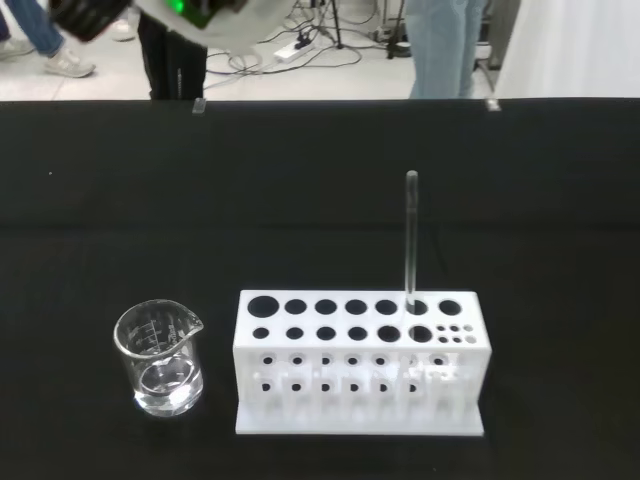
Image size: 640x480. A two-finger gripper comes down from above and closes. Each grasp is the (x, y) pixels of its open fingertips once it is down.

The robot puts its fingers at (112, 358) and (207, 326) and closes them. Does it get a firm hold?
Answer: Yes

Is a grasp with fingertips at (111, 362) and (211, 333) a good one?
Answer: Yes

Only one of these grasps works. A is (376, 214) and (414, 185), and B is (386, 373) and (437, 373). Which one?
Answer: A

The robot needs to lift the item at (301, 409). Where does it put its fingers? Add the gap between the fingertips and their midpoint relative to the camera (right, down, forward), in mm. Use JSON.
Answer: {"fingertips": [[389, 194], [394, 216]], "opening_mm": 30, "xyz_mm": [55, -29, 487]}

